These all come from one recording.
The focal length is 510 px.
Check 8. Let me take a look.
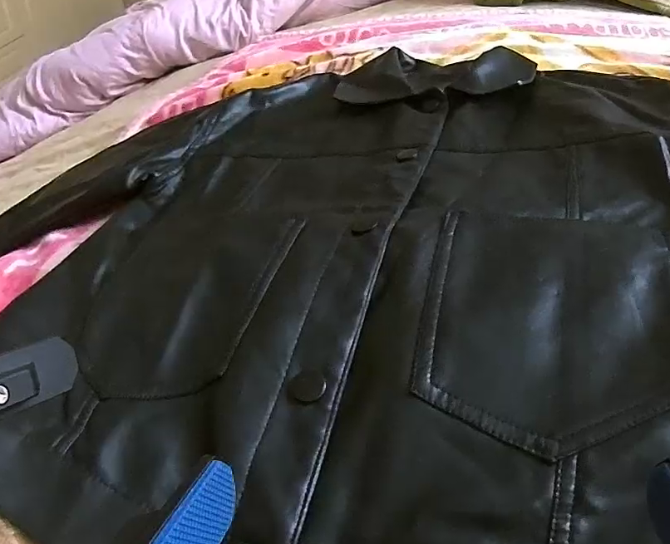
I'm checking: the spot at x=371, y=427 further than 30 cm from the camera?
No
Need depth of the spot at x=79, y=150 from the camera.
I'd say 72.2 cm.
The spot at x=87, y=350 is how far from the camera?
It's roughly 27.4 cm from the lens.
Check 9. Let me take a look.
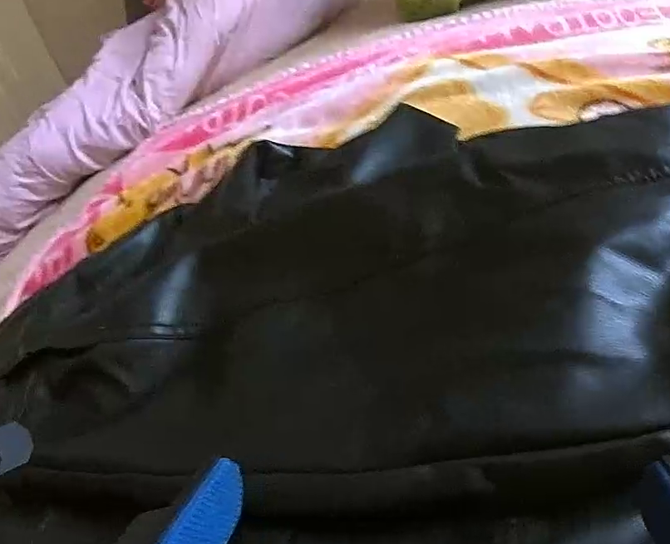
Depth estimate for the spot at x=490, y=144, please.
About 22.8 cm from the camera.
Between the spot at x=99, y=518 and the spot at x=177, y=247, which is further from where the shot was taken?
The spot at x=177, y=247, by depth.
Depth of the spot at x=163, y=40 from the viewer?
Its depth is about 82.6 cm.
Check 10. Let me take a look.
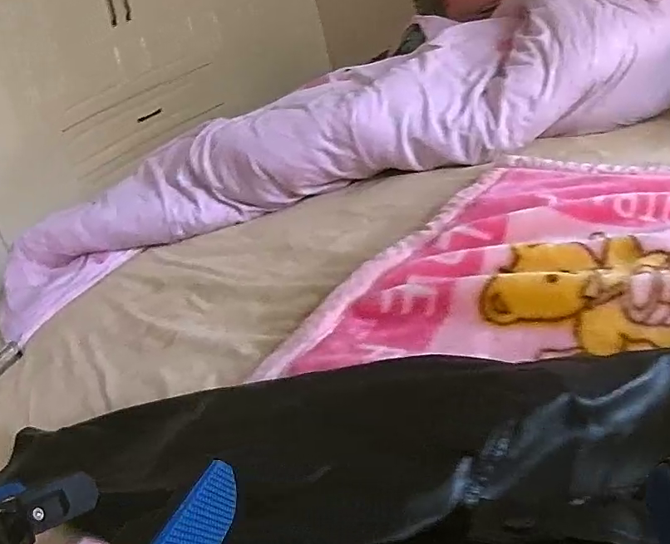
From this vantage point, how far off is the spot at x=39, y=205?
I'd estimate 167.1 cm.
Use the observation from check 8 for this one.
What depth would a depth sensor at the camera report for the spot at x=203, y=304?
Somewhere near 28.4 cm.
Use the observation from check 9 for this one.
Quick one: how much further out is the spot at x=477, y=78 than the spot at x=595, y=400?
It's 28.3 cm farther away.
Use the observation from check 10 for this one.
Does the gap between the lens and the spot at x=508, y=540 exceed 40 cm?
No
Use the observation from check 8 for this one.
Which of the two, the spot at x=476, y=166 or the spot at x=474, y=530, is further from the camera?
The spot at x=476, y=166 sits farther back.
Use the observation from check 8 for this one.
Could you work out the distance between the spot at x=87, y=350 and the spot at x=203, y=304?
Estimated: 7.7 cm.
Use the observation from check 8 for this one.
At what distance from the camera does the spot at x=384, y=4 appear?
Maybe 108.8 cm.
